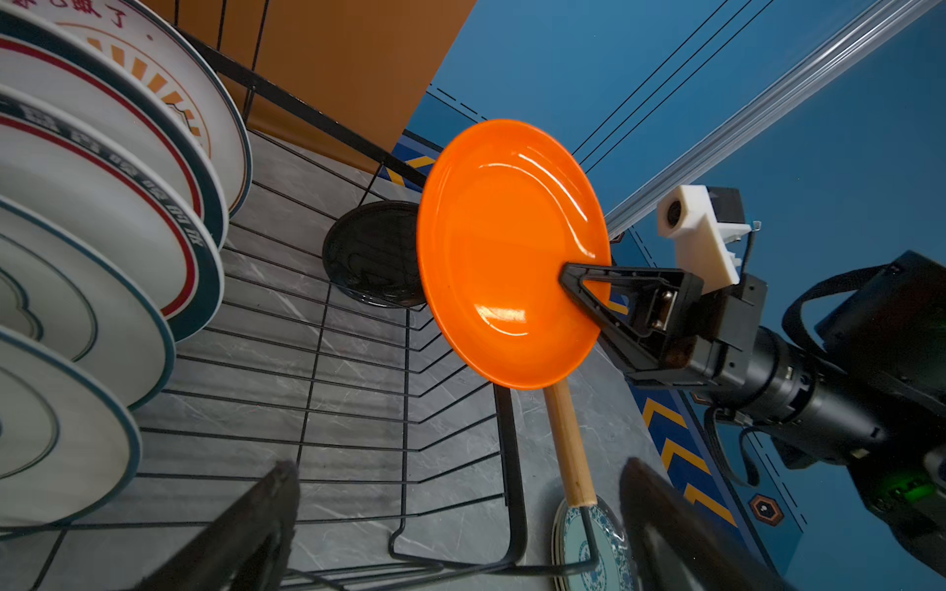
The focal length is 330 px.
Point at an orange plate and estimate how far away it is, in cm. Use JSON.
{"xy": [510, 218], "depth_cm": 22.4}
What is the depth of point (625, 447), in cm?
60.5
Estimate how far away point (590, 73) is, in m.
0.527
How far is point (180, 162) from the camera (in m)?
0.190
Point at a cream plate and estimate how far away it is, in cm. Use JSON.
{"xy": [116, 25], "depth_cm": 21.9}
